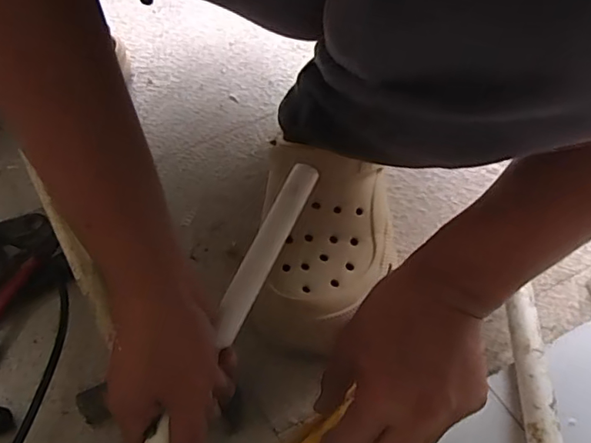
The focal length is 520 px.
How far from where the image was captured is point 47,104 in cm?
27.3

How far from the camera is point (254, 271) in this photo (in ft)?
1.21

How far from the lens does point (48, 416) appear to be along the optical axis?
1.226ft

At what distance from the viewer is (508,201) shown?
0.33 meters

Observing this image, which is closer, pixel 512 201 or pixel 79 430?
pixel 512 201

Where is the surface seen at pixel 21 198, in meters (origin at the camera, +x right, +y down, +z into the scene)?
(-0.277, -0.024, 0.493)

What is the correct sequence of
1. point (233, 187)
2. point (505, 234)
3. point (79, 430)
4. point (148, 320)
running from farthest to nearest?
point (233, 187)
point (79, 430)
point (505, 234)
point (148, 320)

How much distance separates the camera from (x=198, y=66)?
2.056ft

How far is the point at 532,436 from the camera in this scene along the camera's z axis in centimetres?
36.3

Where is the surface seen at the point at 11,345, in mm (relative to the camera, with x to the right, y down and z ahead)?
(-239, 104, 402)

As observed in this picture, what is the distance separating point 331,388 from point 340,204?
0.15m

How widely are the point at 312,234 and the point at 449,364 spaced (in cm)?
15.6

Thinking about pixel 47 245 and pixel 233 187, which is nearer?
pixel 47 245

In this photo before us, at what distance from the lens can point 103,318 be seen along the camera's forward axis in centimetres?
39.3

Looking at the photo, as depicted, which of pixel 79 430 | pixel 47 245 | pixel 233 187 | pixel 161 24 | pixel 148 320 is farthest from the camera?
pixel 161 24

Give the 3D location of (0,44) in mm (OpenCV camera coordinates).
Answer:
(-153, -92, 258)

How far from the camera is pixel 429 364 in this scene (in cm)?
30.5

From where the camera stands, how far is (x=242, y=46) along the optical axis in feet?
2.12

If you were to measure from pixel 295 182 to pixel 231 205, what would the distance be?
0.12m

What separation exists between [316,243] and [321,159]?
0.219 ft

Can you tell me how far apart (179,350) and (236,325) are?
0.197 ft

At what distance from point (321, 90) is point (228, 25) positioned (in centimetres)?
31.2

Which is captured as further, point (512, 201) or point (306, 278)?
point (306, 278)
